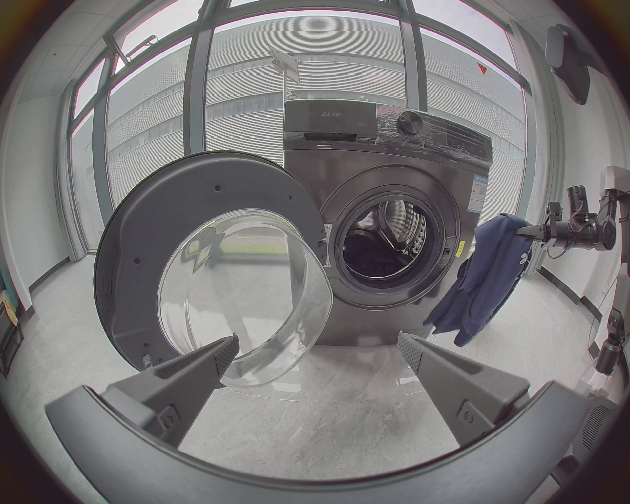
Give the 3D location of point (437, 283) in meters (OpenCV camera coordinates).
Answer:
(0.420, 0.110, 0.501)

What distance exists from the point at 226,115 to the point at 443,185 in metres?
1.363

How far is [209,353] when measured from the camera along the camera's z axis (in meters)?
0.068

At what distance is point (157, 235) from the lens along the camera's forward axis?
149 millimetres

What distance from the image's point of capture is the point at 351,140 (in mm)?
342

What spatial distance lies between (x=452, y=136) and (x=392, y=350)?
2.622ft

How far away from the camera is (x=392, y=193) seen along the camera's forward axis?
0.397 m

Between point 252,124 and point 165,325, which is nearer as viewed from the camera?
point 165,325

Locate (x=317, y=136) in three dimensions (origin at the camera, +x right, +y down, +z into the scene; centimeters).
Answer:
(0.5, -26.2, 34.2)

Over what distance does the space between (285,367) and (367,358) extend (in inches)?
19.41

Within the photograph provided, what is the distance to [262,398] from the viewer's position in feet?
1.511

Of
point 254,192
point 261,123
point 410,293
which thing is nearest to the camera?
point 254,192

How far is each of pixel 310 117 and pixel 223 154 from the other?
0.244 meters

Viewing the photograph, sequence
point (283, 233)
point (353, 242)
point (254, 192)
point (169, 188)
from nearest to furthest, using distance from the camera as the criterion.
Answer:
point (169, 188), point (254, 192), point (283, 233), point (353, 242)

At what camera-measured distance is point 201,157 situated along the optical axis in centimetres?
17.1

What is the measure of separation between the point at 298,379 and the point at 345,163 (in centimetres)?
71.3

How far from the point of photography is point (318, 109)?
31.5 centimetres

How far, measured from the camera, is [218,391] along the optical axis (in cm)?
45.8

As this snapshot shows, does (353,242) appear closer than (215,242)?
No

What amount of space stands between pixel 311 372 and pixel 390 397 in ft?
1.009

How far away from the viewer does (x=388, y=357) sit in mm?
609

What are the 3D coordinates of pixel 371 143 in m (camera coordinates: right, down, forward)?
(0.131, -0.248, 0.340)

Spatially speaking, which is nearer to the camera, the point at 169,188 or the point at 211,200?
the point at 169,188
